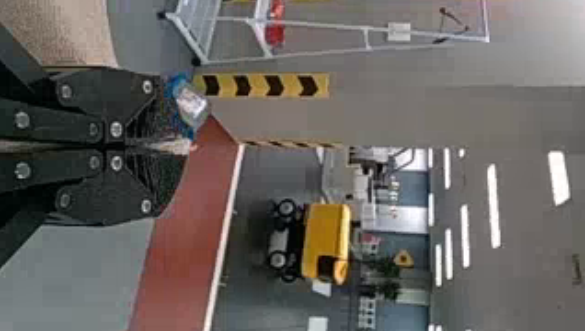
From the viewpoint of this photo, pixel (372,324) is 44.5 feet away.
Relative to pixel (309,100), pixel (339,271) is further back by 5.2 feet.
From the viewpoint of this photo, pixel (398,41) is 6.9 feet away.
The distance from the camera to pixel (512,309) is 16.0 feet.
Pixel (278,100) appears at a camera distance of 7.5 feet.
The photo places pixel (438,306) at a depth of 37.8 feet.
